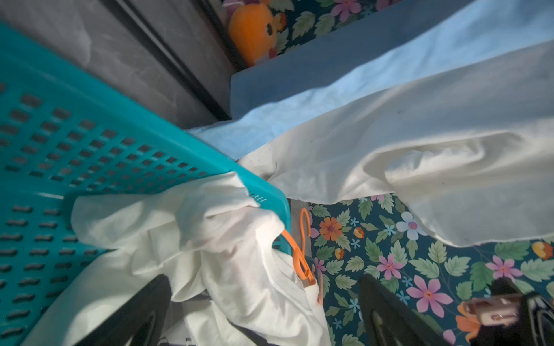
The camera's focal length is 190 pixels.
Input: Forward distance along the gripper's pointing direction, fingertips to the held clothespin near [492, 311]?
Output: about 0.08 meters
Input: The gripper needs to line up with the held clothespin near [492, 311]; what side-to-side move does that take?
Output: 0.28 meters to the right
